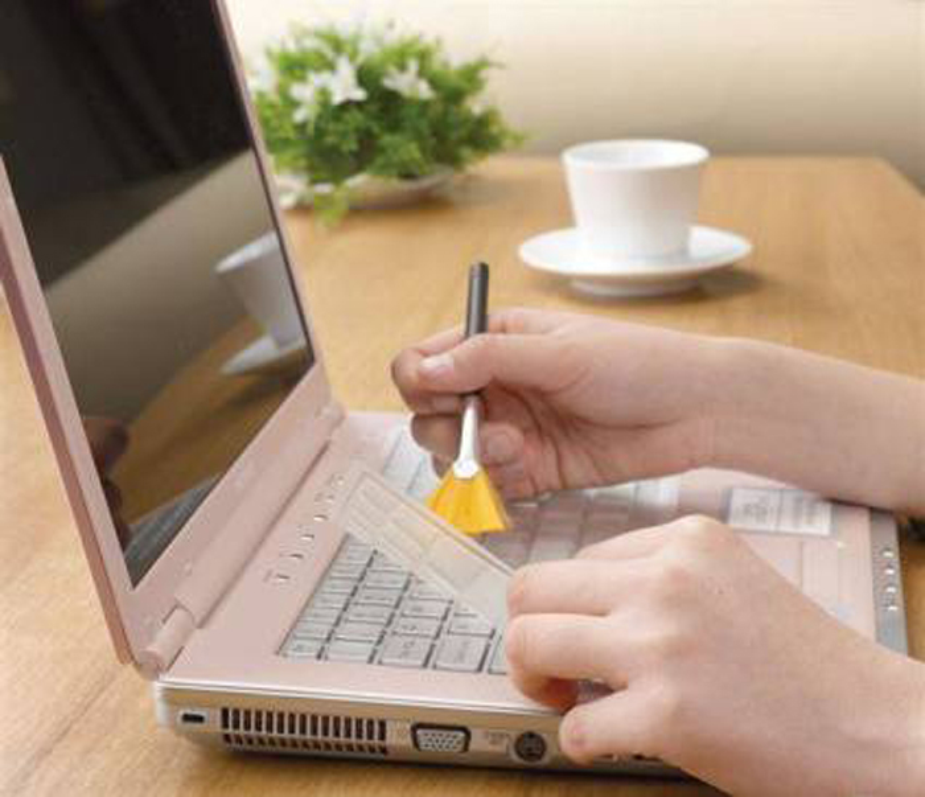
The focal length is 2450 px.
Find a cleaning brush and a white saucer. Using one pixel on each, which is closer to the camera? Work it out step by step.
Cleaning brush: pixel (467, 469), depth ≈ 117.3 cm
White saucer: pixel (634, 270), depth ≈ 158.1 cm
Comparison: 117.3 < 158.1
Closer: cleaning brush
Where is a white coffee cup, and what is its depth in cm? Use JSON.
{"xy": [634, 196], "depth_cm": 160.1}
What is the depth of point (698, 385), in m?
1.214
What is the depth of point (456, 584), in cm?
107.2
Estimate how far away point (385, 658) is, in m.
1.018
